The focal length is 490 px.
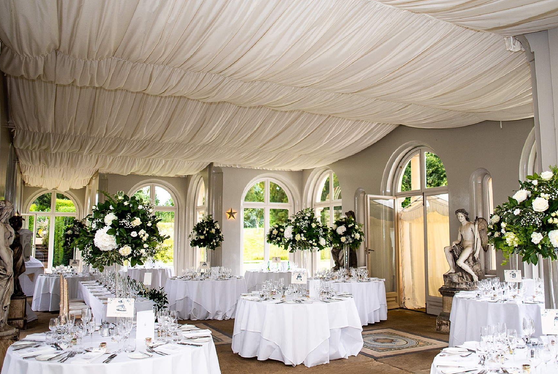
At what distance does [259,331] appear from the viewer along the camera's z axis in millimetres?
6033

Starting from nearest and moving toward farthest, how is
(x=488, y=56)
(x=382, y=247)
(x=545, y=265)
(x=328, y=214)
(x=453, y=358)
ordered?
(x=453, y=358), (x=545, y=265), (x=488, y=56), (x=382, y=247), (x=328, y=214)

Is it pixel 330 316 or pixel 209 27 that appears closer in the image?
pixel 209 27

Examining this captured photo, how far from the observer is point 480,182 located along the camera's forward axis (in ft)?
29.5

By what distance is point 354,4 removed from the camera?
4.30m

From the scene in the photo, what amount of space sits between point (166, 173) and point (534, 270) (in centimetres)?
1025

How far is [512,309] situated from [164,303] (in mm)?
4421

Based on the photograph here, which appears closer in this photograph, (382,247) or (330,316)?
(330,316)

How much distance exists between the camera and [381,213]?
10999mm

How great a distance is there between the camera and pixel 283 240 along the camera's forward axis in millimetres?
9768

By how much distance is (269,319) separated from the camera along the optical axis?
5.94 m

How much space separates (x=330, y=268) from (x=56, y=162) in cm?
734

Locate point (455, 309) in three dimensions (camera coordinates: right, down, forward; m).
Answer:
(2.19, 1.53, 6.01)

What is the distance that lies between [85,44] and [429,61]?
361 centimetres

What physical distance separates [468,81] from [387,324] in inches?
182

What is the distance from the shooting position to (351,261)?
35.1 ft

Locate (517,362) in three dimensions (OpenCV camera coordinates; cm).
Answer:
(145, 106, 291)

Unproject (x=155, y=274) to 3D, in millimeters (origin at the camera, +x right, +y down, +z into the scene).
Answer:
(-3136, 2238, 12913)

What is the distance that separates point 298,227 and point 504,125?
13.7 feet

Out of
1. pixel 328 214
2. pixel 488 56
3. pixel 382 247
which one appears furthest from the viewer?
pixel 328 214

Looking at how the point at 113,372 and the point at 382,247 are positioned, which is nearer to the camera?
the point at 113,372

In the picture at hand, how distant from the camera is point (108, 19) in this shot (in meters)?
4.50

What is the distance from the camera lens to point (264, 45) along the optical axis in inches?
193
